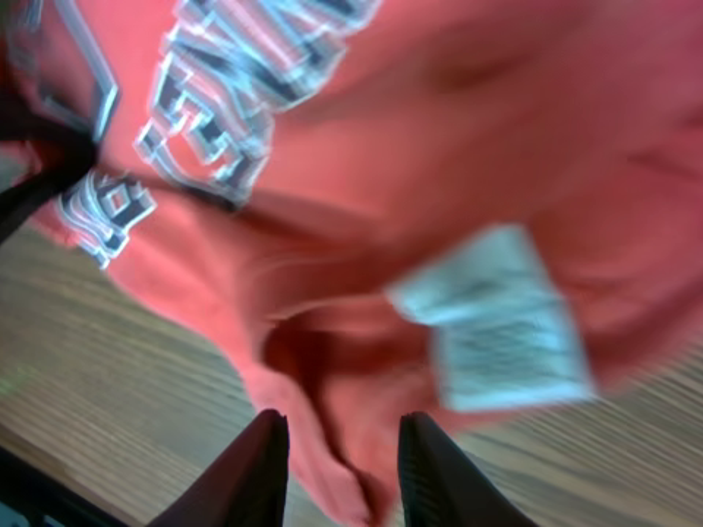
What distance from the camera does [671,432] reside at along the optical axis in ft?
0.594

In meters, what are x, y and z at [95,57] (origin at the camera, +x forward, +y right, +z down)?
(0.168, -0.092, -0.074)

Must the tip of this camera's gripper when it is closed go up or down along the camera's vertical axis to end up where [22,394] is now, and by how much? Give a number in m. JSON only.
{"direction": "down", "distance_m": 0.046}

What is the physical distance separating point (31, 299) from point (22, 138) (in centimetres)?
13.1

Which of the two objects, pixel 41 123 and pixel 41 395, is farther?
pixel 41 395

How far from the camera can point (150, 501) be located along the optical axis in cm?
28.6

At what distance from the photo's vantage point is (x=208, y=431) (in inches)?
9.89

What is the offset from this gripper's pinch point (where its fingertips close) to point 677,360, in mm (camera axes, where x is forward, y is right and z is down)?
(77, 119, 0)

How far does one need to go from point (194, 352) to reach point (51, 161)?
0.107 m

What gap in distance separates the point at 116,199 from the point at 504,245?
0.459 feet

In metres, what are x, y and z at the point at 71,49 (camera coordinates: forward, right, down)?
(0.172, -0.104, -0.079)

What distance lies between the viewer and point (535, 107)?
13.1cm

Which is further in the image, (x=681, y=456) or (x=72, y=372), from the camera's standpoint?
(x=72, y=372)

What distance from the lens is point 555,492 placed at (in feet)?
0.671

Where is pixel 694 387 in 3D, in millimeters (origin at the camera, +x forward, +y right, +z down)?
(173, 124, 45)

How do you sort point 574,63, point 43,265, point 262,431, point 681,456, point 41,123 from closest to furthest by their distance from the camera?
point 262,431, point 574,63, point 41,123, point 681,456, point 43,265

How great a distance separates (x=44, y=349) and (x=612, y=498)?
29.6cm

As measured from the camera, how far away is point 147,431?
0.265 meters

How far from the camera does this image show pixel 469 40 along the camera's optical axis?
13.1 centimetres

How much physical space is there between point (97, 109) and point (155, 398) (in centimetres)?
15.4

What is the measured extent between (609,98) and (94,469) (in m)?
0.331

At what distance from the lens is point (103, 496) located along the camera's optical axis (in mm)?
299

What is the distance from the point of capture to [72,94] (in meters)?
0.177

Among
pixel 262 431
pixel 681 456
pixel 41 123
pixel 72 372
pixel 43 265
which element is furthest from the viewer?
pixel 72 372

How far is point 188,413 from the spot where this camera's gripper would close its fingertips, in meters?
0.183

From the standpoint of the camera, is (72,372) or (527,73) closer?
(527,73)

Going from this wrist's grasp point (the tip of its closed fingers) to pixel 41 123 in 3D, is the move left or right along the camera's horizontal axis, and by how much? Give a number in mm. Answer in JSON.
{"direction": "left", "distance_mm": 106}
